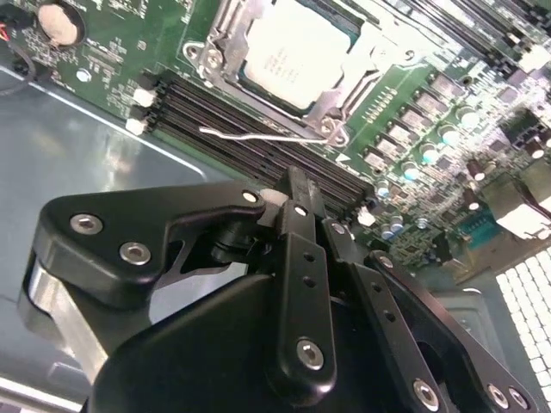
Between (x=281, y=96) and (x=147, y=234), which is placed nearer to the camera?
(x=147, y=234)

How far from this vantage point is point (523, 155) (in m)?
0.189

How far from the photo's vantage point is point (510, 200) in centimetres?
18.5

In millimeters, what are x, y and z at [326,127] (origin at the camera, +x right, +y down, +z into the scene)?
(29, -43, 191)

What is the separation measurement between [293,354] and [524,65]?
160mm

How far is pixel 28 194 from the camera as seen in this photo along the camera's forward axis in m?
0.157

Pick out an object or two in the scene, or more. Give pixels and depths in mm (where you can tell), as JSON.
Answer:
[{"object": "cpu", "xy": [294, 53], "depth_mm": 165}, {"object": "thin wire lever", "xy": [259, 137]}, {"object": "green motherboard", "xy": [430, 216], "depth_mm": 227}]

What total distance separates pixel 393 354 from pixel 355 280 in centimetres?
2.5

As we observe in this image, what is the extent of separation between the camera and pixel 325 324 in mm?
71

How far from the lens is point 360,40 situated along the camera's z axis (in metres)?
0.158

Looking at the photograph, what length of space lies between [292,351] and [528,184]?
19.0 cm

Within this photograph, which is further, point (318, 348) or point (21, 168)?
point (21, 168)

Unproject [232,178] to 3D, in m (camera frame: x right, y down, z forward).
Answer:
(-0.029, -0.018, 0.231)

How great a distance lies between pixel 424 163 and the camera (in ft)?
0.661

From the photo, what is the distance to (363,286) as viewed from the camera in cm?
9.1

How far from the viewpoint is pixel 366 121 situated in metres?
0.191

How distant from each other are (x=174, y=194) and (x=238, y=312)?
38 mm

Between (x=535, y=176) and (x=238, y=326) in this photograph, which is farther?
(x=535, y=176)
